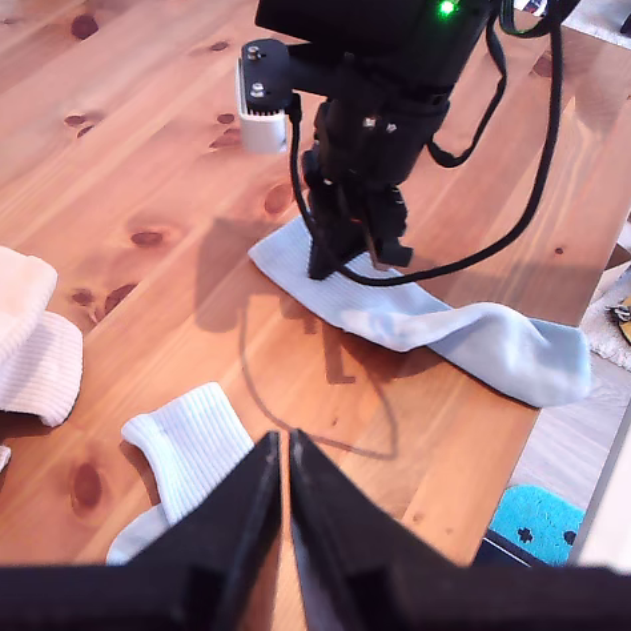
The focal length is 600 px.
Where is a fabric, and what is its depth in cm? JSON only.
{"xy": [535, 361], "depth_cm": 37.7}
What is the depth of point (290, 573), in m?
0.323
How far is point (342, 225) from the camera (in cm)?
37.3
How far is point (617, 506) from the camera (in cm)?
33.8
